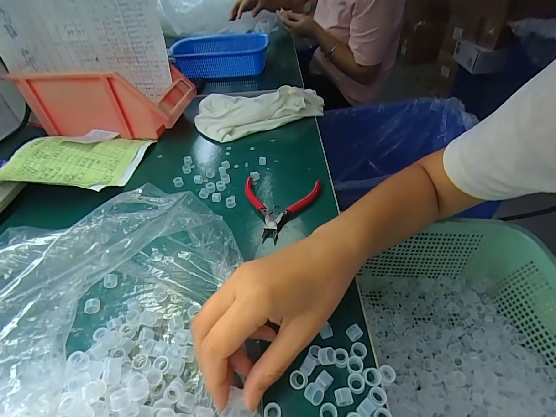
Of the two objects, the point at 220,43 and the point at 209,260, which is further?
the point at 220,43

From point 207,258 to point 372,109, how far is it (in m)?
0.841

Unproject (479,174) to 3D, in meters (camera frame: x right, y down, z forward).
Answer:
(0.197, -0.033, 0.285)

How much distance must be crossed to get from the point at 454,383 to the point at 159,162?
48.4cm

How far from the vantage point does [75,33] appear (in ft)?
1.636

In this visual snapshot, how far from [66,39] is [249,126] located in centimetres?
34.8

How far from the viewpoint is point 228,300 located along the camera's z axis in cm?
20.0

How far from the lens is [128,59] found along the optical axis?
1.766 ft

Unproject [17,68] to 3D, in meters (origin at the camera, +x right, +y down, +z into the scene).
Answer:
(-0.404, -0.218, 0.451)

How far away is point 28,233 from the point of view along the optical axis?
0.321 meters

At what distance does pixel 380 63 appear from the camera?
38.01 inches

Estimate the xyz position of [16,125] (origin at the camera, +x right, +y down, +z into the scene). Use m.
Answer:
(-0.513, -0.163, 0.571)

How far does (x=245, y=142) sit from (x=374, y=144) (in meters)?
0.625

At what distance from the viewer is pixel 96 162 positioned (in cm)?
43.0

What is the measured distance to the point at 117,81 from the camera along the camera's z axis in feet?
1.422

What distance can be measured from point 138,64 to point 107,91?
0.137m

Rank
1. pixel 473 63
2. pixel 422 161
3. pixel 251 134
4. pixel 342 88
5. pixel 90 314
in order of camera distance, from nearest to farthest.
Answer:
pixel 90 314
pixel 422 161
pixel 251 134
pixel 342 88
pixel 473 63

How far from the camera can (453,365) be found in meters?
0.331

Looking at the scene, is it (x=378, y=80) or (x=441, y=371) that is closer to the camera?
(x=441, y=371)

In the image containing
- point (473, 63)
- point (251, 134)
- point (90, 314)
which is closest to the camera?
point (90, 314)

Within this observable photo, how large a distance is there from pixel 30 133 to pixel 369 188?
2.301 feet

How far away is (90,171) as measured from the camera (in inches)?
16.49

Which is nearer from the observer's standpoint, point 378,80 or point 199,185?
point 199,185
